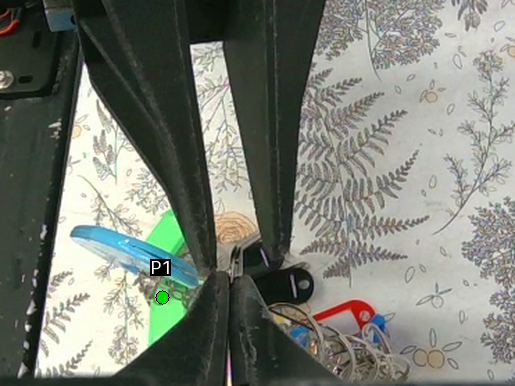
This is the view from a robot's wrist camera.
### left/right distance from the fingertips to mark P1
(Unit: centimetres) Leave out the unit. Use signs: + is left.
+4.2

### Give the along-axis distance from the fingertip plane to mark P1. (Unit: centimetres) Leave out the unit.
9.0

